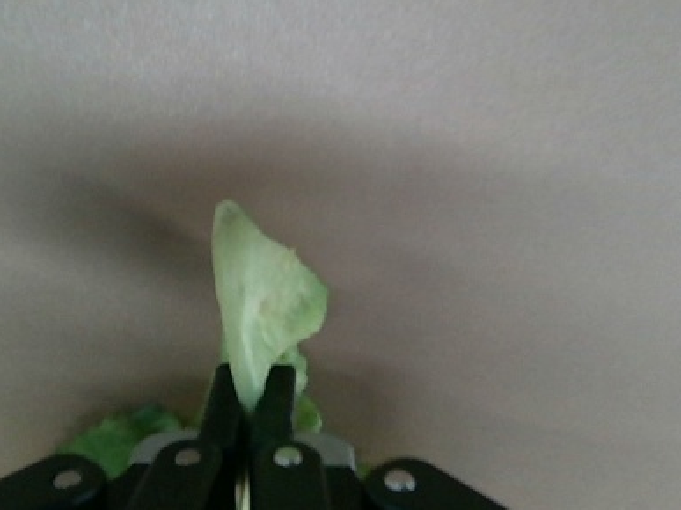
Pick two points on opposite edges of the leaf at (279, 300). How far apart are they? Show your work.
True size ≈ 2.5 cm
Edges: (219, 306), (328, 297)
Apparent size = √((328 − 219)² + (306 − 297)²) = 109 px
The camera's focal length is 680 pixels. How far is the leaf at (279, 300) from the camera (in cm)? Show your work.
Distance from the camera = focal length × true size ÷ apparent size = 680 × 2.5 ÷ 109 = 15.6 cm
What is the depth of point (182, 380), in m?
0.174
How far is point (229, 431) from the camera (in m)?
0.130
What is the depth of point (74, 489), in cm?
10.7
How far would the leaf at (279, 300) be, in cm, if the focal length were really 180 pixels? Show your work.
Distance from the camera = focal length × true size ÷ apparent size = 180 × 2.5 ÷ 109 = 4.1 cm
